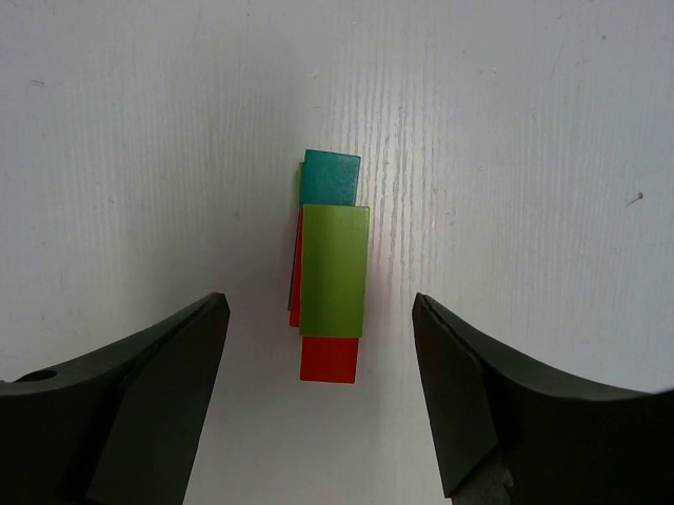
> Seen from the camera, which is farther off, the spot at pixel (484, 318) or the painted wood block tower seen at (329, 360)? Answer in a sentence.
The spot at pixel (484, 318) is further away.
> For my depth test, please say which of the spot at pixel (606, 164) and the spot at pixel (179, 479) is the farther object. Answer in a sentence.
The spot at pixel (606, 164) is further away.
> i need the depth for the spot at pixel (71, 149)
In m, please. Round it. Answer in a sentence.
That's 0.21 m.
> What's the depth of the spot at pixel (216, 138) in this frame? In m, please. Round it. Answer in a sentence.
It's 0.22 m away.
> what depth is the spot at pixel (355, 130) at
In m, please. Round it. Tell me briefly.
Somewhere near 0.22 m.
